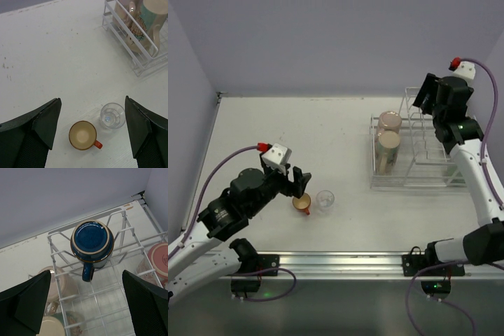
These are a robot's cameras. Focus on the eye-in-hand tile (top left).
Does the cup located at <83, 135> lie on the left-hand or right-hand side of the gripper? Left.
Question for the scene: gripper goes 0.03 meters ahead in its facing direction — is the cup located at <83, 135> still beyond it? Yep.
